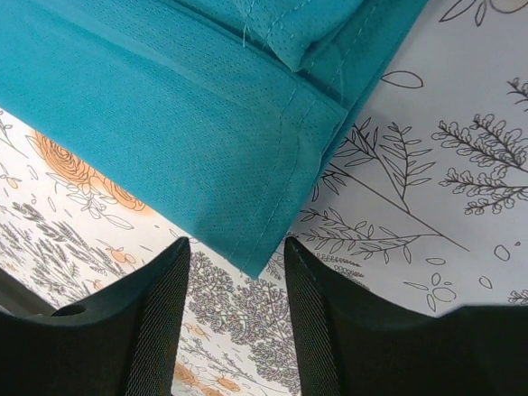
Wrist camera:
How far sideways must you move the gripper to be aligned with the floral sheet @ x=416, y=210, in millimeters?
right: 63
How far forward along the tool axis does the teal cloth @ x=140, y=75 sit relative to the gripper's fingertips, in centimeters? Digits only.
3.7
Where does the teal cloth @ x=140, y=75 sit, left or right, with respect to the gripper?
left
